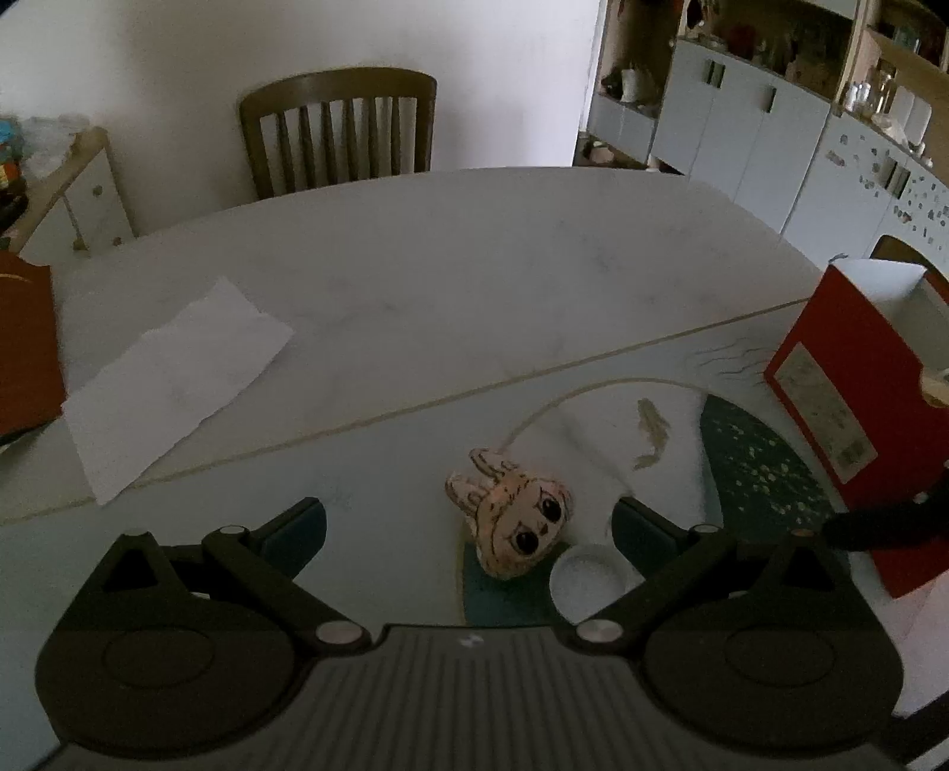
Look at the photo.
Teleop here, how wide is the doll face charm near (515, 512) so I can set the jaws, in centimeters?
About 5.3 centimeters
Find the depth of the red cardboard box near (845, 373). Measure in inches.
About 8.2 inches
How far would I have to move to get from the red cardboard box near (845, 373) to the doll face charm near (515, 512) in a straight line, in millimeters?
About 230 millimeters
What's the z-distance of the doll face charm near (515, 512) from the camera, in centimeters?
About 17.7 centimeters
